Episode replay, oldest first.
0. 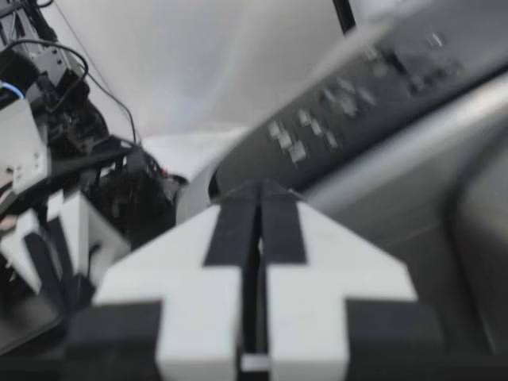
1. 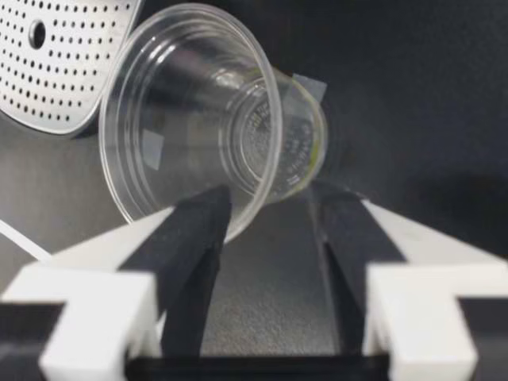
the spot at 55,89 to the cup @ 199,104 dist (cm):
11.2
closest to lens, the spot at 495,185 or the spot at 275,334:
spot at 495,185
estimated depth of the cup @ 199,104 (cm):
24.0
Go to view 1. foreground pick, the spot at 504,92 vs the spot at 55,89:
spot at 504,92
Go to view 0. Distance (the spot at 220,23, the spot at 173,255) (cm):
79.5
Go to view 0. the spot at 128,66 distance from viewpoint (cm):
91.6
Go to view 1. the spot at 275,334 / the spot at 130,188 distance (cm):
10.2
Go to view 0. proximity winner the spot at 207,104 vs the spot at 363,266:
spot at 363,266
